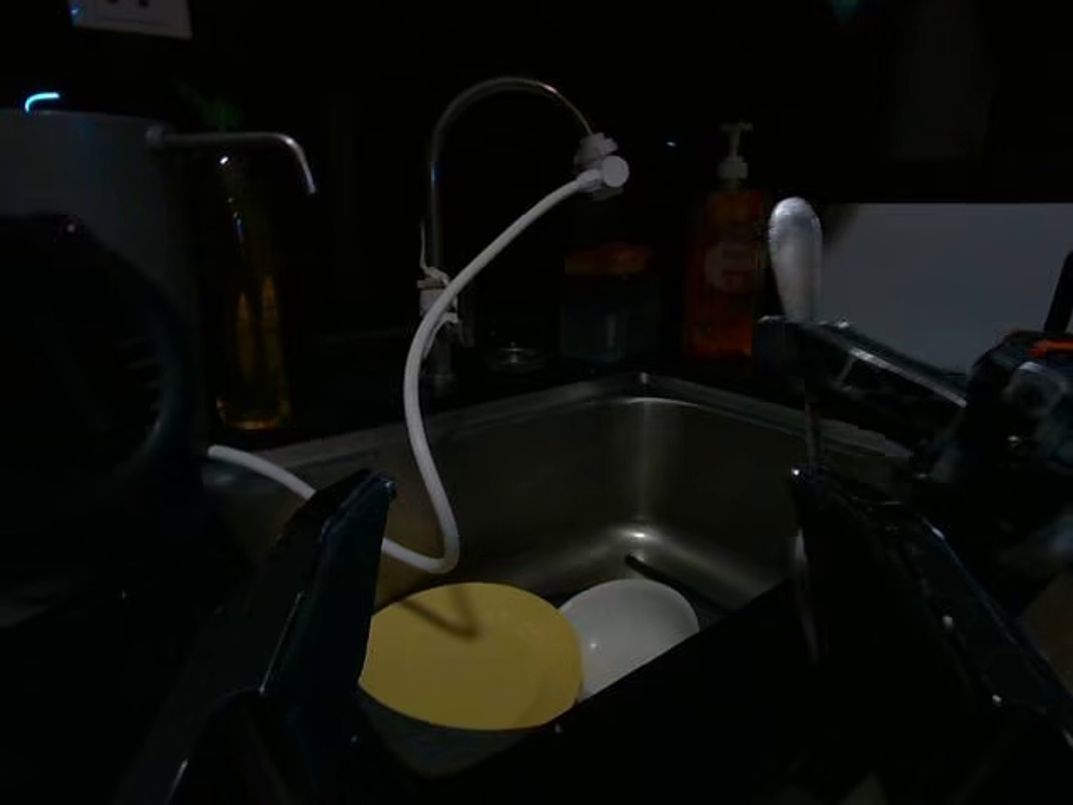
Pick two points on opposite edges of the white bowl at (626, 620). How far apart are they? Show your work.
Physical span ≈ 9.9 cm
Edges: (580, 648), (676, 590)
Span in the image = √((676 − 580)² + (648 − 590)²) = 112 px
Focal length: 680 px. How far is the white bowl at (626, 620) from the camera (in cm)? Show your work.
Depth = focal length × physical span ÷ span in the image = 680 × 9.9 ÷ 112 = 60.1 cm
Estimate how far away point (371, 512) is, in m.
0.097
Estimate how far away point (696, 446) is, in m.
0.745
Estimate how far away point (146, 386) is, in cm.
35.8
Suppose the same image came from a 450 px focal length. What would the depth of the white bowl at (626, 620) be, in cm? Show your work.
Depth = focal length × physical span ÷ span in the image = 450 × 9.9 ÷ 112 = 39.8 cm
